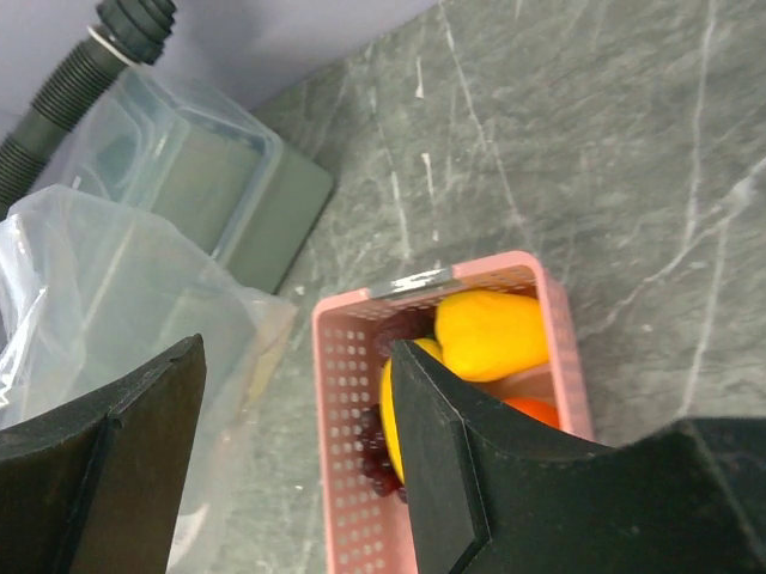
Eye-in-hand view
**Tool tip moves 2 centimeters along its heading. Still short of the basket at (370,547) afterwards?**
Yes.

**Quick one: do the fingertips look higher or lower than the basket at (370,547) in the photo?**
Higher.

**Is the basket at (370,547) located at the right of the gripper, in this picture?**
Yes.

